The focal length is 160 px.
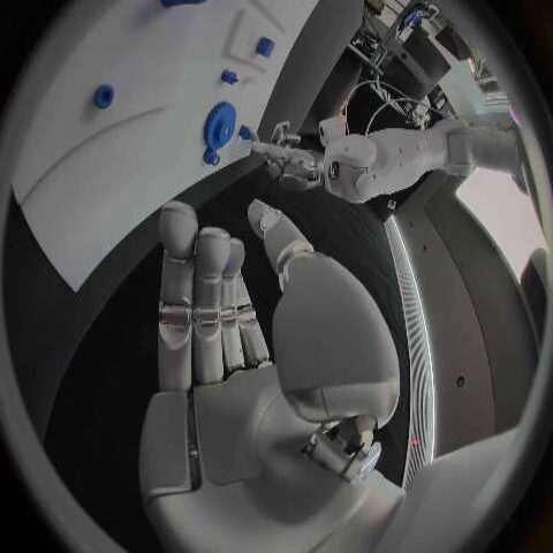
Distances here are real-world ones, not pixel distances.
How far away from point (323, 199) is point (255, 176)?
76.1cm

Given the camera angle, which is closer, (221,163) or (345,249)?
(221,163)

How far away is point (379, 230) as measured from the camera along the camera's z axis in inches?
79.32

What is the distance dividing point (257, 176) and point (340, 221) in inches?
35.45

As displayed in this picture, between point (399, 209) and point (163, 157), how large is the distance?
3213 millimetres

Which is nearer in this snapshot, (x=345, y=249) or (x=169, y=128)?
(x=169, y=128)

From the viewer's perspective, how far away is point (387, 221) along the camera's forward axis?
7.508 ft

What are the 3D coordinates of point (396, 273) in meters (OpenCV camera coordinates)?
(1.715, -0.026, 1.716)

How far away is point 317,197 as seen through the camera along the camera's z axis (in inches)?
57.23

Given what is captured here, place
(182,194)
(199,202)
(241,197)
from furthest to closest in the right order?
(241,197) > (199,202) > (182,194)

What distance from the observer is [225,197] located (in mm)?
919

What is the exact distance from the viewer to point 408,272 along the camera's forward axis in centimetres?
154.6

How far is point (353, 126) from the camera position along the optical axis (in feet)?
5.731

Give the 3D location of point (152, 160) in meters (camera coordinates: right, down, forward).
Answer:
(-0.129, -0.100, 0.120)

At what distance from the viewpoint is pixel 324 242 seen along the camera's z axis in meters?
1.182

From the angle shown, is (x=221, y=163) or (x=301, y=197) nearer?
(x=221, y=163)

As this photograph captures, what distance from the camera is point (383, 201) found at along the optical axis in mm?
2195

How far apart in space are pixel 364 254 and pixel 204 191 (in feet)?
5.233

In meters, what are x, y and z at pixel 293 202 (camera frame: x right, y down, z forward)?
(0.179, -0.491, 1.224)

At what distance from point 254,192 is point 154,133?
39.67 inches

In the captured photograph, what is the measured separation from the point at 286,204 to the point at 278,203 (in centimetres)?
7.9

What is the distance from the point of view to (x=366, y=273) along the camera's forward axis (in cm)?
130.8

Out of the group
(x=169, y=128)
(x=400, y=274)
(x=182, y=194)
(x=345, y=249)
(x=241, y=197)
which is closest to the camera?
(x=169, y=128)
